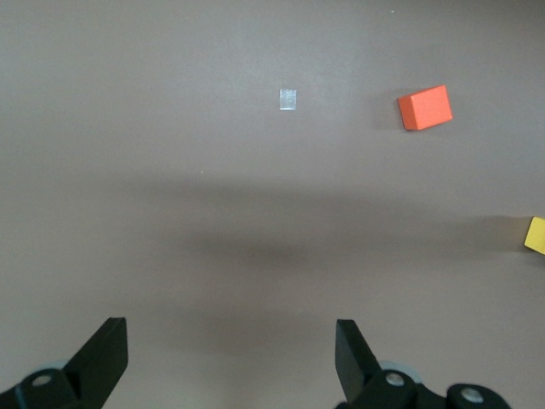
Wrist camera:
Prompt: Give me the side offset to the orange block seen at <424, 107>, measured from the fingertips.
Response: right by 24.3cm

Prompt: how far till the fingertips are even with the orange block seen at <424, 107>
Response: 33.6cm

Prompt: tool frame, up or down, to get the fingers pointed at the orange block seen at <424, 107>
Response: up

